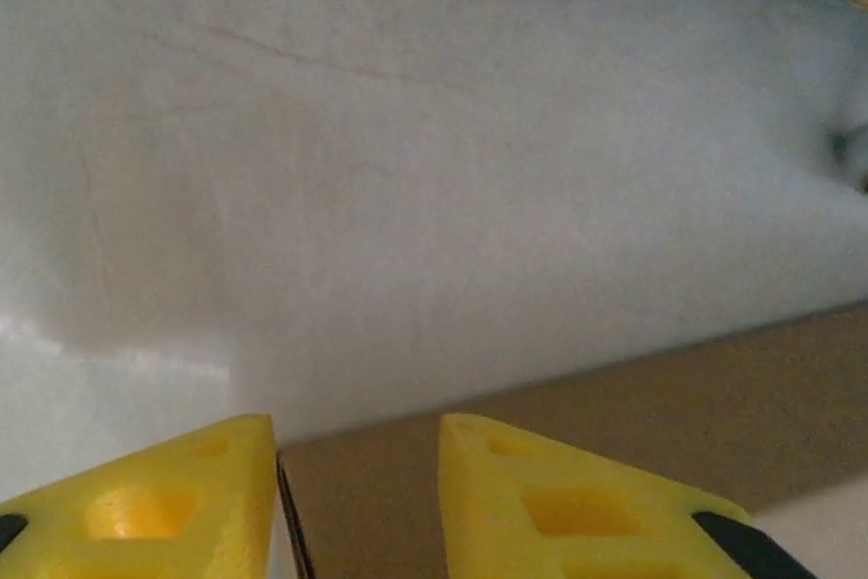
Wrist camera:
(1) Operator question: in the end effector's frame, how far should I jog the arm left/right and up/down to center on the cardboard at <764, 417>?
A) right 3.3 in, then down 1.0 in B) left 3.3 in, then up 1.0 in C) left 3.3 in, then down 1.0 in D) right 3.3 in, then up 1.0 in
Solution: A
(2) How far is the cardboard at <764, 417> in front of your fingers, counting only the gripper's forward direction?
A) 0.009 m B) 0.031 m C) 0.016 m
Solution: B
